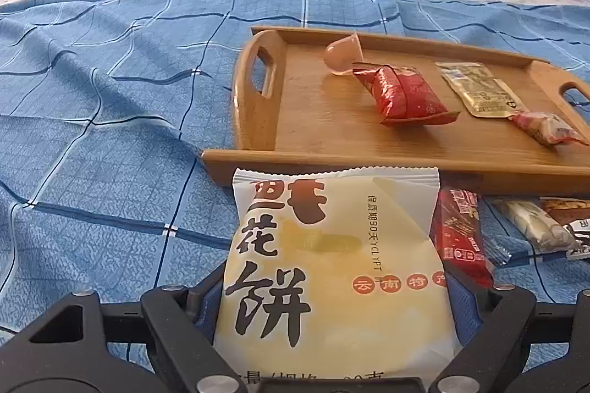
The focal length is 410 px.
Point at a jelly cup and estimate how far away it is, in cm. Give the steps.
Pixel: (340, 56)
Edge pixels: (326, 64), (362, 48)
Apparent size = √((362 - 326)² + (64 - 48)²) = 39 px
True size ≈ 3.7 cm
Depth = focal length · true size / apparent size = 410 · 3.7 / 39 = 38.9 cm
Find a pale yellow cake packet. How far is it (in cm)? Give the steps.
Pixel: (332, 261)
Edge pixels: (225, 271), (445, 276)
Apparent size = √((445 - 225)² + (276 - 271)²) = 220 px
True size ≈ 7.2 cm
Depth = focal length · true size / apparent size = 410 · 7.2 / 220 = 13.4 cm
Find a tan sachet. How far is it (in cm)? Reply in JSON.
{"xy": [481, 90], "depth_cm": 39.2}
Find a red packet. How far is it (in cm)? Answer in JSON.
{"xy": [402, 93], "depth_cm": 30.9}
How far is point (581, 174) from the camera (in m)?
0.27
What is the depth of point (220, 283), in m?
0.12
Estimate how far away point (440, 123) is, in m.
0.32
